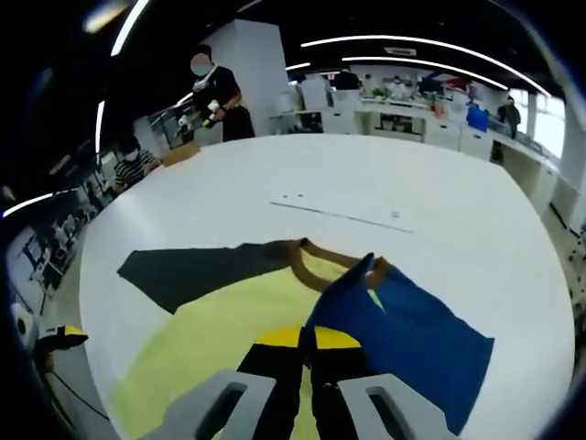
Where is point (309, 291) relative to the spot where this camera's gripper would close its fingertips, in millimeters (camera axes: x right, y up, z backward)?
(-2, -14, -103)

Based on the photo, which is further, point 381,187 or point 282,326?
point 381,187

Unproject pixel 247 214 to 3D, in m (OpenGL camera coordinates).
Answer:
(-0.115, 0.045, -0.396)

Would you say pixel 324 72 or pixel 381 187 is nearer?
pixel 381 187

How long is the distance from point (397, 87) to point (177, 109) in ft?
18.909

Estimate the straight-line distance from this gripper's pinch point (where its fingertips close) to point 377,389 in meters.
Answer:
0.081

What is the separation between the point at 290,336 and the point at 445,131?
220.4 centimetres

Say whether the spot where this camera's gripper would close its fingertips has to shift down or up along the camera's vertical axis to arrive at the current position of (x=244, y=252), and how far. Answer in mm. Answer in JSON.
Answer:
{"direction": "up", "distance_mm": 27}

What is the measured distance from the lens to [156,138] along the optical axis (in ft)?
11.532

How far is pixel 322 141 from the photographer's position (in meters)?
0.732

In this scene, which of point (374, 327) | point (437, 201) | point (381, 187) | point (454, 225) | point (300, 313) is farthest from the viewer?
point (381, 187)

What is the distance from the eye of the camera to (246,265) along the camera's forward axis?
285 mm

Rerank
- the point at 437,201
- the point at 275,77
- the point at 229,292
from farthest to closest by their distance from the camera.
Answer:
1. the point at 275,77
2. the point at 437,201
3. the point at 229,292

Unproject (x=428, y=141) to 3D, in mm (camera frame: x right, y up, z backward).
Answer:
(1308, 968, -1526)

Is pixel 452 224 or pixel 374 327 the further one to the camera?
pixel 452 224

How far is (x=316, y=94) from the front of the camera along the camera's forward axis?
1845 millimetres

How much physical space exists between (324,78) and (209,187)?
2106 mm

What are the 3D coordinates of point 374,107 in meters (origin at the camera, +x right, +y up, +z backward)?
(0.864, 1.538, -1.861)

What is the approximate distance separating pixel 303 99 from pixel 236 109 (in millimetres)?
1134

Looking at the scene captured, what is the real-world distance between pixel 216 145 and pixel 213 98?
16.02 inches

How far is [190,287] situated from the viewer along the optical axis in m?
0.262

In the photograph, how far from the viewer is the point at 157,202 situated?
584 mm

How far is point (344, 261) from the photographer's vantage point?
25.6 cm

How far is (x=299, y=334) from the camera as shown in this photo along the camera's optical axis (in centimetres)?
9.1

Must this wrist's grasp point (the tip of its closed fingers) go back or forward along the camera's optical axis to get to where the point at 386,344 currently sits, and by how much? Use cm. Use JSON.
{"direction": "forward", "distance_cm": 2.6}

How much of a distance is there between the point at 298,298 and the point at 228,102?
60.37 inches

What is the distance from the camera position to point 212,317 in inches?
8.12
